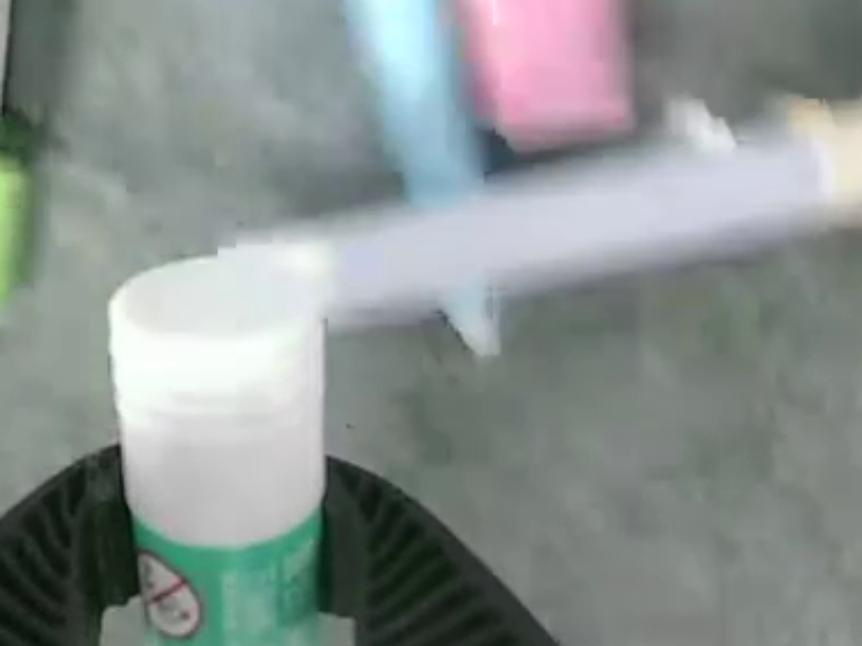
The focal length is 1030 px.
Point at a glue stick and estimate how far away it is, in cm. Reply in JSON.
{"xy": [214, 335], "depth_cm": 10.5}
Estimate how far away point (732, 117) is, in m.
0.15
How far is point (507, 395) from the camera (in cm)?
17.0
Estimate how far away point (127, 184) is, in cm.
15.7
